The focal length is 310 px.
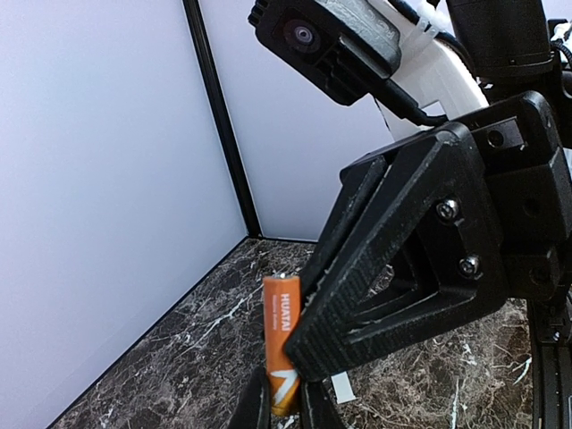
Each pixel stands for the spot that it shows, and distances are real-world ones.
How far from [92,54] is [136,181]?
292mm

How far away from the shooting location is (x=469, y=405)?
11.76 inches

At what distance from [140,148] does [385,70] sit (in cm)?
63.1

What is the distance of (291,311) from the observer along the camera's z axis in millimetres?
81

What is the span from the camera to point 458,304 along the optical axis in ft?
0.275

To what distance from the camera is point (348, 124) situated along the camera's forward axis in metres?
0.666

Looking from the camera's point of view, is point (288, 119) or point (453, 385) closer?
point (453, 385)

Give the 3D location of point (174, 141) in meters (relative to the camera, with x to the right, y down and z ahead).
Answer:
(-0.250, -0.178, 0.695)

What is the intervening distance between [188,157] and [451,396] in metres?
0.731

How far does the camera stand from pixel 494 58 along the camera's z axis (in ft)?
0.363

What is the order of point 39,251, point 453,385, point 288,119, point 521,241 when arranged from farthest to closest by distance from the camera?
point 288,119 → point 39,251 → point 453,385 → point 521,241

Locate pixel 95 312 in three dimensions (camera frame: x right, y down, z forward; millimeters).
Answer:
(-369, 194, 521)

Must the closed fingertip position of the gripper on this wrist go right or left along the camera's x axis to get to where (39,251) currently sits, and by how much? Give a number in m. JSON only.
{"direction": "left", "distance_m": 0.428}

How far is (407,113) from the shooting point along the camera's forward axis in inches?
4.25

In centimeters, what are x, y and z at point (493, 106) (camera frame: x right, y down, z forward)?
(7.2, -3.6, 8.1)

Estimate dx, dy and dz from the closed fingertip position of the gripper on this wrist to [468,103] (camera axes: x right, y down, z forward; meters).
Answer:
(0.069, -0.096, 0.002)

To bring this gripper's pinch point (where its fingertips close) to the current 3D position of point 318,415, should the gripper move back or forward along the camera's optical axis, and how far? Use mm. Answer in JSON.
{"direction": "back", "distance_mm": 30}

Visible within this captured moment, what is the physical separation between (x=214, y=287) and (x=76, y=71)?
563mm

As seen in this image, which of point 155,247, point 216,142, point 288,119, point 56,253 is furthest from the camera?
point 216,142

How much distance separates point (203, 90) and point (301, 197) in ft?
1.302

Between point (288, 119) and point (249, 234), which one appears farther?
point (249, 234)

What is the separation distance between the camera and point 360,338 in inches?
3.15

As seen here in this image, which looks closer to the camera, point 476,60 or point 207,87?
point 476,60

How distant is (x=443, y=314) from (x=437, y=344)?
0.416 meters

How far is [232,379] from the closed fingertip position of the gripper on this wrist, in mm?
424

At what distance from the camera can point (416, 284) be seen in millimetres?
108

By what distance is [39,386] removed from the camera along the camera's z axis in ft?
1.289
